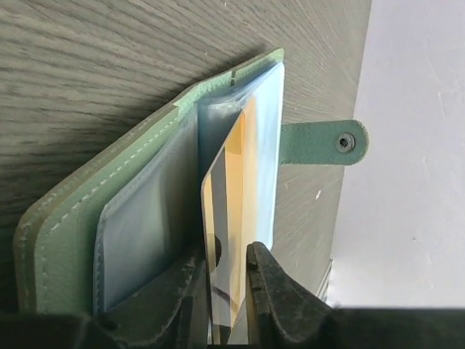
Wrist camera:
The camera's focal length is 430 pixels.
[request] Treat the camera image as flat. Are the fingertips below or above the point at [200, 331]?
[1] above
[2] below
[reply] 1
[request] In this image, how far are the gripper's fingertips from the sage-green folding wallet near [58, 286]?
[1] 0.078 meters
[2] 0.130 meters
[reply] 1
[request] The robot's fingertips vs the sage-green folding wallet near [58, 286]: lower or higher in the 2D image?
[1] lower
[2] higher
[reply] 2
